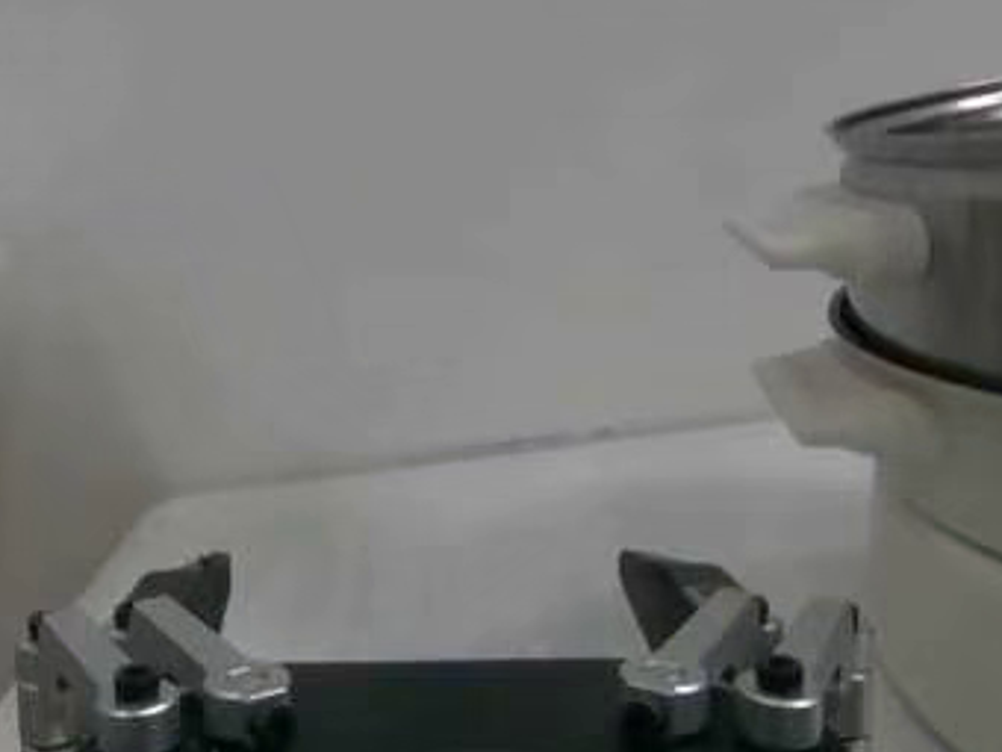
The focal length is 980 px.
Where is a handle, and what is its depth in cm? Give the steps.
Location: (856, 237)
Edges: (763, 218), (928, 251)
Size in the image = sqrt((928 - 763)^2 + (251 - 218)^2) = 168 px
Physical size ≈ 5.1 cm
Depth = focal length * physical size / size in the image = 980 * 5.1 / 168 = 29.8 cm
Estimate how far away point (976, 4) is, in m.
0.611
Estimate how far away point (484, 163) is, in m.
0.663
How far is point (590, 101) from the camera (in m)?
0.647
